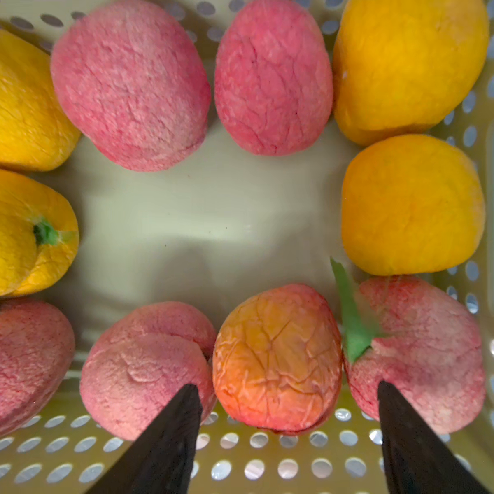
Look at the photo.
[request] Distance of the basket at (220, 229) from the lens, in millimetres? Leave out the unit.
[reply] 168
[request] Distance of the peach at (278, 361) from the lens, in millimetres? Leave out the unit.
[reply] 117
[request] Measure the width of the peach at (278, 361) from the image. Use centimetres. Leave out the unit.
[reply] 5.9
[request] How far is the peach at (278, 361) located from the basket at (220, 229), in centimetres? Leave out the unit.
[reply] 8.3
